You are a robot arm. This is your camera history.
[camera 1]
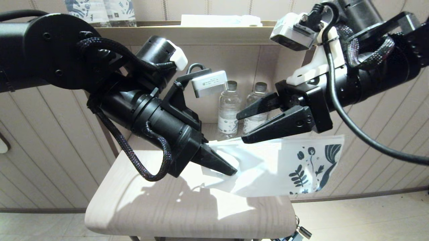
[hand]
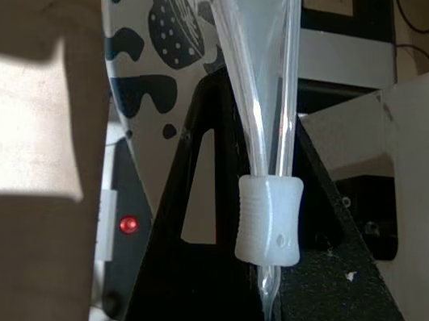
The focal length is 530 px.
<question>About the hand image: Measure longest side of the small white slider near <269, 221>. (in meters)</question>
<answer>0.012 m</answer>
